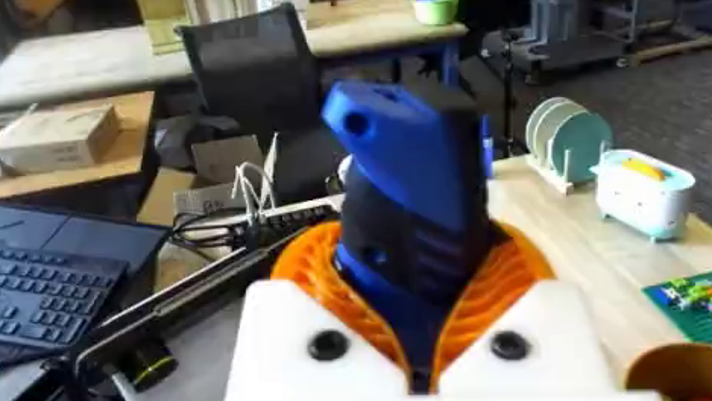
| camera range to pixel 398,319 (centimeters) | 14.9 |
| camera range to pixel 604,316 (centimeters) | 65.6 |
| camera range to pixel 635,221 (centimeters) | 78.1 |
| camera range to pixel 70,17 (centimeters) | 382.9 |
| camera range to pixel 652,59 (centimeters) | 390.9 |
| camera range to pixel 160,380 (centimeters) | 26.6 |
